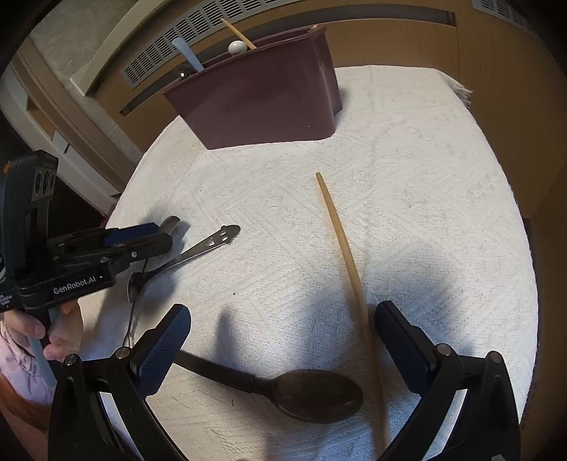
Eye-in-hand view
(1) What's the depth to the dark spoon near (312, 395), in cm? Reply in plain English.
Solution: It's about 9.5 centimeters away.
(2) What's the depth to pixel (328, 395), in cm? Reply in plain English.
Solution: It's about 9.3 centimeters away.
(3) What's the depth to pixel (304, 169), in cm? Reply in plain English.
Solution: It's about 18.0 centimeters away.
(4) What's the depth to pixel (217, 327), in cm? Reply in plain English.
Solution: It's about 13.7 centimeters away.
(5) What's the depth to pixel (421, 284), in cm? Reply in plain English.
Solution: It's about 10.5 centimeters away.
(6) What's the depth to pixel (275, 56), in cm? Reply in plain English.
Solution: It's about 12.4 centimeters away.
